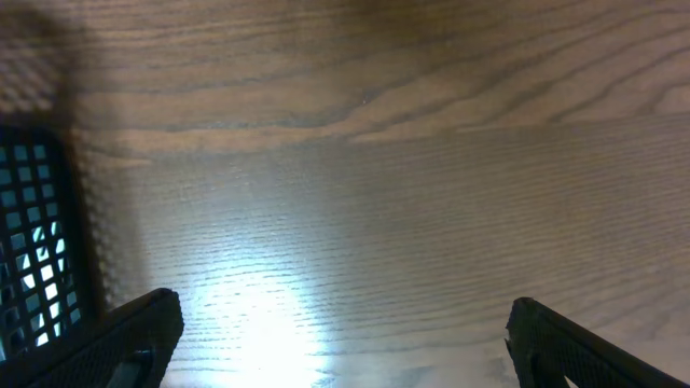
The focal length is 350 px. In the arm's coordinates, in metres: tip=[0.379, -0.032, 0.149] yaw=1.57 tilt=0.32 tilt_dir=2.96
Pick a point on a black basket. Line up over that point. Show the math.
Black basket: at (49, 298)
Where the gripper would land: (329, 216)
Gap right in the picture ~ -0.176 m
Gap up in the picture ~ -0.045 m
Picture right, in the arm's axes = (cos(yaw), sin(yaw)) = (cos(1.57), sin(1.57)) = (0.001, 1.000)
Picture up, in the arm's axes = (-sin(yaw), cos(yaw)) = (-1.000, 0.001)
Move = gap right * picture right + gap up * picture up = -0.176 * (0.001, 1.000) + (-0.045) * (-1.000, 0.001) = (0.045, -0.176) m
New position = tip + move = (0.379, -0.032) + (0.045, -0.176) = (0.424, -0.208) m
Distance to move = sqrt(0.045**2 + (-0.176)**2) = 0.182 m
Lined up to begin with (within 0.02 m)? 0.182 >= 0.02, so no
